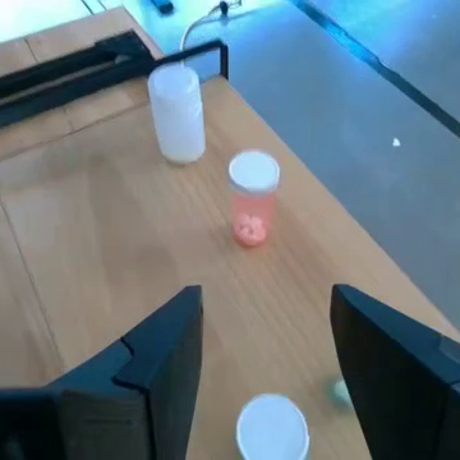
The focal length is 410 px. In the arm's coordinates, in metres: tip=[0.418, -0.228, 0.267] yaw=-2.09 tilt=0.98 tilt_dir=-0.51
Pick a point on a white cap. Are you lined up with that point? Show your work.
White cap: at (272, 428)
Where the gripper would land if lowered straight down: (256, 409)
Error right in the image ≈ 0.002 m
Error up in the image ≈ -0.020 m
Image right, in the arm's axes = (cos(yaw), sin(yaw)) = (cos(-2.09), sin(-2.09)) = (-0.496, -0.868)
Image up, in the arm's axes = (-sin(yaw), cos(yaw)) = (0.868, -0.496)
Move = error right × image right + error up × image up = 0.002 × (-0.496, -0.868) + (-0.020) × (0.868, -0.496) = (-0.018, 0.008) m
Goal = tip + move = (0.418, -0.228) + (-0.018, 0.008) = (0.400, -0.220) m
Length of the move = √((-0.018)² + 0.008²) = 0.01970 m
Lined up (within 0.02 m)? 0.01970 < 0.02, so yes
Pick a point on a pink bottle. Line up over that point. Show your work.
Pink bottle: at (253, 165)
Where the gripper would land if lowered straight down: (256, 409)
Error right in the image ≈ -0.002 m
Error up in the image ≈ 0.107 m
Image right, in the arm's axes = (cos(yaw), sin(yaw)) = (cos(-2.09), sin(-2.09)) = (-0.496, -0.868)
Image up, in the arm's axes = (-sin(yaw), cos(yaw)) = (0.868, -0.496)
Move = error right × image right + error up × image up = -0.002 × (-0.496, -0.868) + 0.107 × (0.868, -0.496) = (0.094, -0.051) m
Goal = tip + move = (0.418, -0.228) + (0.094, -0.051) = (0.512, -0.279) m
Length of the move = √(0.094² + (-0.051)²) = 0.107 m
Lined up already (within 0.02 m)? 0.107 ≥ 0.02, so no
